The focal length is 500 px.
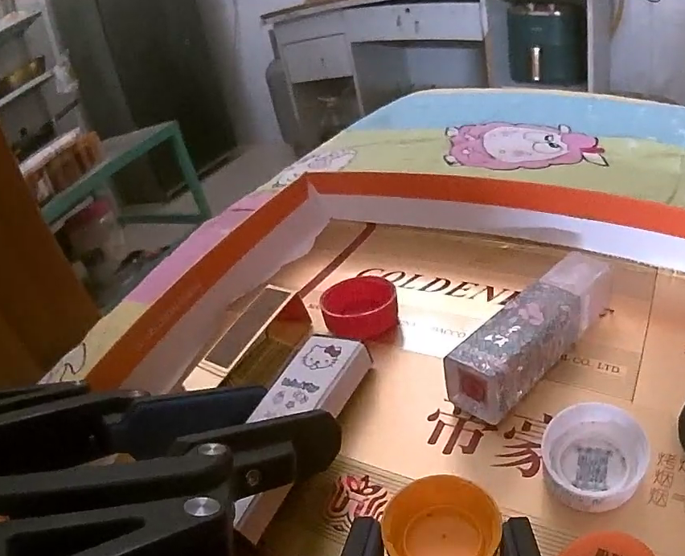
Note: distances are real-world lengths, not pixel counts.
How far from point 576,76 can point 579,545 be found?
1.622 meters

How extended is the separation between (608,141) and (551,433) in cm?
28.5

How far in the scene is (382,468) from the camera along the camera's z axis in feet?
0.466

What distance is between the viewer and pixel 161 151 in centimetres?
240.2

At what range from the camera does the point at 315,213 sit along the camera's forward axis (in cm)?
28.2

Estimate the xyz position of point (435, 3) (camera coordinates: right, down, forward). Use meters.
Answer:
(0.235, -0.893, 1.398)

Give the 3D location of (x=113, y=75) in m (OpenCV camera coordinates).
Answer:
(-1.117, -1.018, 2.074)

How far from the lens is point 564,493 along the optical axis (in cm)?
11.0

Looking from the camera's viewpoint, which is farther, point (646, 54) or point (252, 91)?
point (252, 91)

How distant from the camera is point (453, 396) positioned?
147 millimetres

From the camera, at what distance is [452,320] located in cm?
18.8

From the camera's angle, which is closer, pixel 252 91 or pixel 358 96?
pixel 358 96

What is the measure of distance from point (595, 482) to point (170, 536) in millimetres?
105

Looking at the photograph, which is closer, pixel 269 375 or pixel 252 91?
pixel 269 375

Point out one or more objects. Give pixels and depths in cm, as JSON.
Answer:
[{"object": "orange cap", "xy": [443, 533], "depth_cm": 11.3}]

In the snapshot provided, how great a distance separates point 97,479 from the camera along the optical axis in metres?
0.083

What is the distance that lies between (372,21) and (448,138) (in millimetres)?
1416

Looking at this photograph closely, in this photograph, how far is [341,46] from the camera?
1692 millimetres
